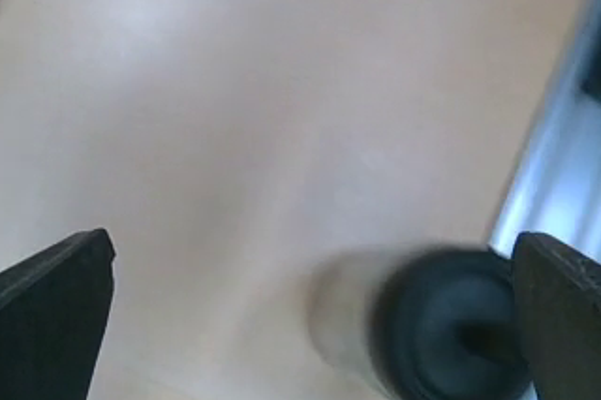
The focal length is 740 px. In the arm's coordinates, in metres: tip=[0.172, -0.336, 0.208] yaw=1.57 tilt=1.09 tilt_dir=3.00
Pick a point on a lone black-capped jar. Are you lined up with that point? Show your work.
Lone black-capped jar: pixel (446, 333)
Where the gripper would land if it went straight down: (219, 277)
Gap right in the picture ~ 0.066 m
Gap up in the picture ~ -0.022 m
Picture right, in the arm's axes = (cos(yaw), sin(yaw)) = (cos(1.57), sin(1.57)) = (0.001, 1.000)
Picture up, in the arm's axes = (-sin(yaw), cos(yaw)) = (-1.000, 0.001)
Move = gap right * picture right + gap up * picture up = 0.066 * (0.001, 1.000) + (-0.022) * (-1.000, 0.001) = (0.022, 0.066) m
New position = tip + move = (0.172, -0.336) + (0.022, 0.066) = (0.194, -0.270) m
Length of the move = sqrt(0.022**2 + 0.066**2) = 0.070 m
Lined up (within 0.02 m)? 0.070 >= 0.02, so no
